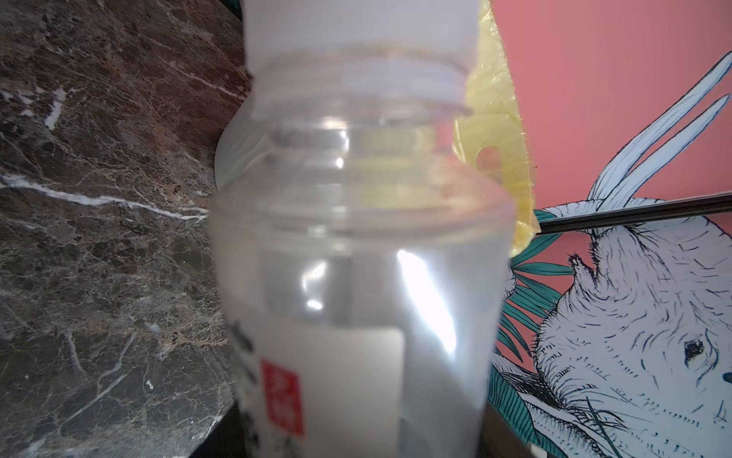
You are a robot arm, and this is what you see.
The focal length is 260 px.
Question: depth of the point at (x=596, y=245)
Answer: 76.2 centimetres or so.

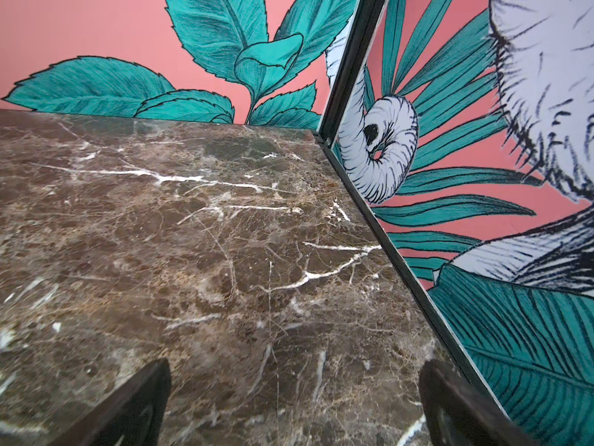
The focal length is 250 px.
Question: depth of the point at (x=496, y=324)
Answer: 29.8 centimetres or so.

